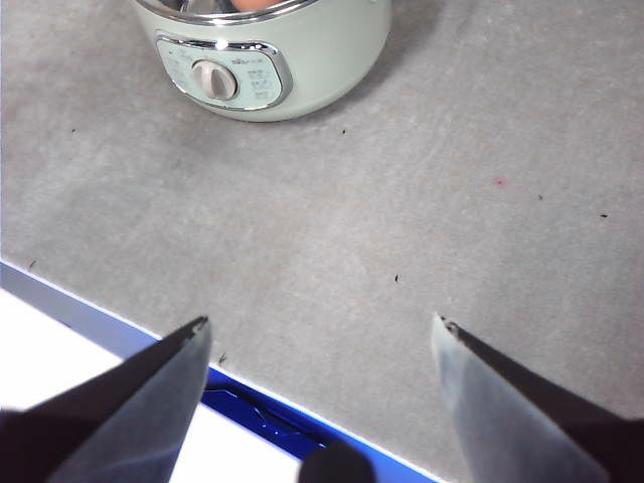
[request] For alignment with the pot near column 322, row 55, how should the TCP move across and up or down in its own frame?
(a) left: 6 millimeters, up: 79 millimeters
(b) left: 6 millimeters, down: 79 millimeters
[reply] (a) left: 6 millimeters, up: 79 millimeters
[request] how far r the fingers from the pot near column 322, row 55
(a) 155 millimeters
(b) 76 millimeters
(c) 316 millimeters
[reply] (c) 316 millimeters
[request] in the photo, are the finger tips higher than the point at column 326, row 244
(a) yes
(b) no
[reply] (b) no
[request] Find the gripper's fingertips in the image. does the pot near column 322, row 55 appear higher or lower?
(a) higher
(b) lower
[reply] (a) higher
